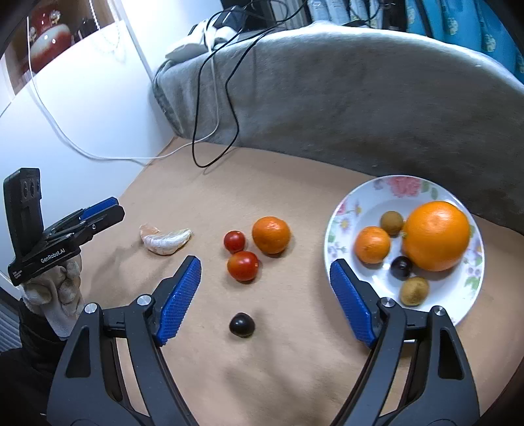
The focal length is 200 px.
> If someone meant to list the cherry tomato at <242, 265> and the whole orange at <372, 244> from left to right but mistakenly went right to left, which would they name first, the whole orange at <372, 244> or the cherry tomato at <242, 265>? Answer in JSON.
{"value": "the whole orange"}
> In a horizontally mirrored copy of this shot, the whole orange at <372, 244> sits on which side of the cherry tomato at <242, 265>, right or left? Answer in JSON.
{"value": "left"}
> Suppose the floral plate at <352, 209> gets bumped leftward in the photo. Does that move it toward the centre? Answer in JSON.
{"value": "yes"}
